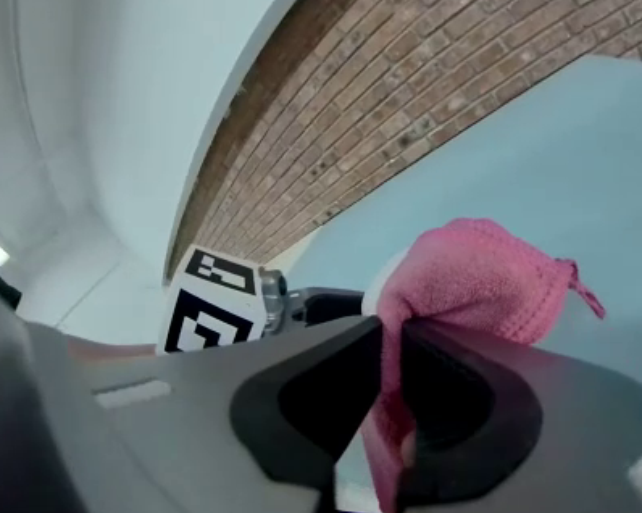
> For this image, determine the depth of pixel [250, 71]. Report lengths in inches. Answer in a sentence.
In camera coordinates, pixel [250, 71] has a depth of 31.2 inches.
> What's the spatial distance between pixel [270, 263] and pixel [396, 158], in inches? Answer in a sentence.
From pixel [270, 263] to pixel [396, 158] it is 42.0 inches.
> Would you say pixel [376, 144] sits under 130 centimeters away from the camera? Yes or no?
Yes.
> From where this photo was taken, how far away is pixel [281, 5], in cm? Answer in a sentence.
From the lens, pixel [281, 5] is about 49.8 centimeters away.
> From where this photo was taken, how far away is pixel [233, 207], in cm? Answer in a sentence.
Pixel [233, 207] is at a depth of 147.7 centimeters.
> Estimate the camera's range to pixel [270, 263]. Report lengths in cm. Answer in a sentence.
Pixel [270, 263] appears at a camera distance of 157.8 centimeters.
